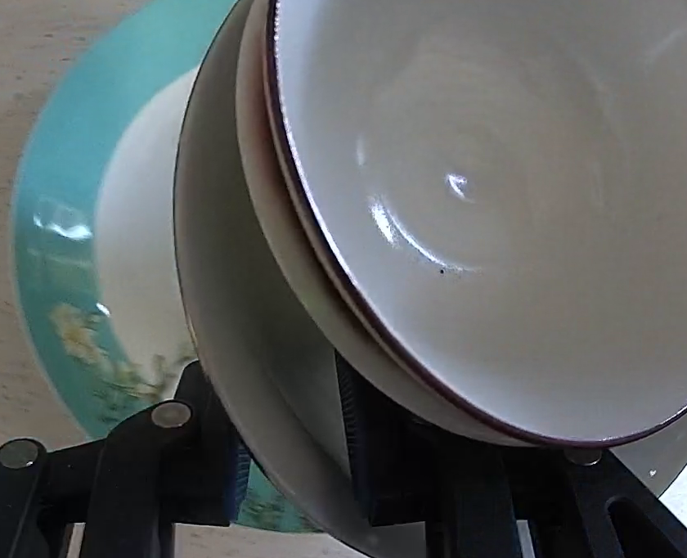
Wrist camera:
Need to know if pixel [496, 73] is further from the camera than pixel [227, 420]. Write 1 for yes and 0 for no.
1
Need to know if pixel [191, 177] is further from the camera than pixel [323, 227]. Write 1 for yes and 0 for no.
1
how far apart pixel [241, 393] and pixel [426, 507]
3.9 centimetres
